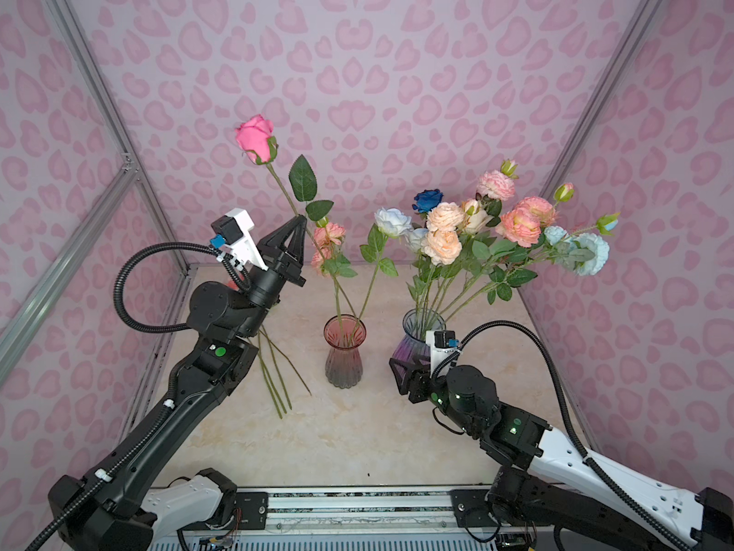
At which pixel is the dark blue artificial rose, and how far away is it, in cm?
(425, 201), 76.1 cm
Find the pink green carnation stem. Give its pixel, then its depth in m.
(526, 225), 0.605 m
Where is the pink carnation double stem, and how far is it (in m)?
(492, 186), 0.676 m
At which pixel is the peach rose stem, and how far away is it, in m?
(442, 246), 0.666 m
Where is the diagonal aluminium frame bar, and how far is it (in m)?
(123, 181), 0.886 m
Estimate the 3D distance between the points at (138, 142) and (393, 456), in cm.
104.7
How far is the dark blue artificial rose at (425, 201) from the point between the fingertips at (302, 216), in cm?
34.2
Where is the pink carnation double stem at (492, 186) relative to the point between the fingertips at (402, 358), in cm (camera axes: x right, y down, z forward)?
16.3, -35.1, -7.1
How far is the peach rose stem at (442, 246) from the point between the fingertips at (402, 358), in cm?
25.3
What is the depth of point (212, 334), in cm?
44.4
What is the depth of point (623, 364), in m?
0.817
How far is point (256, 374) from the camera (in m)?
0.956
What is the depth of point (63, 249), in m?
0.723
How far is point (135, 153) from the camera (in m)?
0.933
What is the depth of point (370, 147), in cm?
95.2
